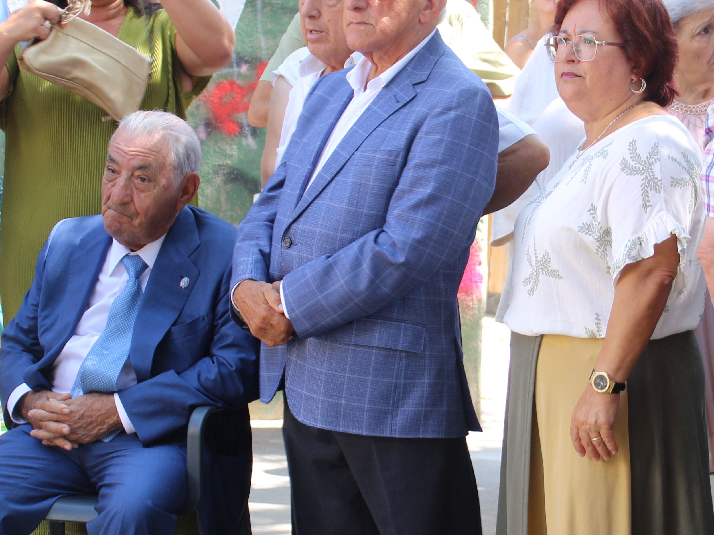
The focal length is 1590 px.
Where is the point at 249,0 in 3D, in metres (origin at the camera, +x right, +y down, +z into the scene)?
(-0.48, -1.21, 7.43)

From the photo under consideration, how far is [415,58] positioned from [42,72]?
1311 mm

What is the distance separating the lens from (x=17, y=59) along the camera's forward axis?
16.3 feet

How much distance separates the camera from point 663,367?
368 cm

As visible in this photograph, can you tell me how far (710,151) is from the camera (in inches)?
127

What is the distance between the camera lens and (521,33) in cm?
857

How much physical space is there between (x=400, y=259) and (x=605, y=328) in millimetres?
497

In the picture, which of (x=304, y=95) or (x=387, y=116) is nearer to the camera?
(x=387, y=116)

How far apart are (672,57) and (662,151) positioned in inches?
12.1

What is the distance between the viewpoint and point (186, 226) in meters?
4.54

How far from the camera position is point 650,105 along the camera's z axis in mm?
3643

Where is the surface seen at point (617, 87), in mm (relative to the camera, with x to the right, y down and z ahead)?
(593, -411, 3618)

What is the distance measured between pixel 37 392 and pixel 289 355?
86cm

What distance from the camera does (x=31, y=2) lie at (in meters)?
4.64

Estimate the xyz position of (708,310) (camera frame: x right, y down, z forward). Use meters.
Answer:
(1.14, 0.14, 5.08)

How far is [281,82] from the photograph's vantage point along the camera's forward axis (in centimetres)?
505

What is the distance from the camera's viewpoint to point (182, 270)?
4484 mm

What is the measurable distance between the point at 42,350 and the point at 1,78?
86 cm

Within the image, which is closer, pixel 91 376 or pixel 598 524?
pixel 598 524

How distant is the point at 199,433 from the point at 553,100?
56.6 inches

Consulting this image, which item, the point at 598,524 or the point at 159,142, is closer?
the point at 598,524
